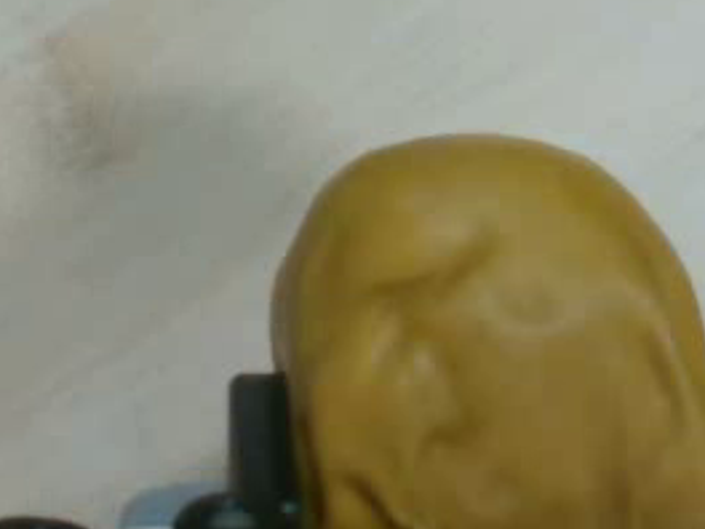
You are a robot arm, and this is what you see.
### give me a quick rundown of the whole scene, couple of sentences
A big, lumpy yellow-brown object that looks like a potato fills the lower right, cut off by the frame. Behind it is a pale greyish-white surface with a faint brownish smudge at upper left. Some dark parts, including an upright black piece, show at the bottom left, and the image is blurry.

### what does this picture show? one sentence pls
A blurry close-up of a lumpy yellow-brown, potato-like object against a pale surface, with a black upright part touching its left side.

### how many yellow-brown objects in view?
Just one

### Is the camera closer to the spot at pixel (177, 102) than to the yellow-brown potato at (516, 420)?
no

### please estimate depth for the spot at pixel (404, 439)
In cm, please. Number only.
14.9

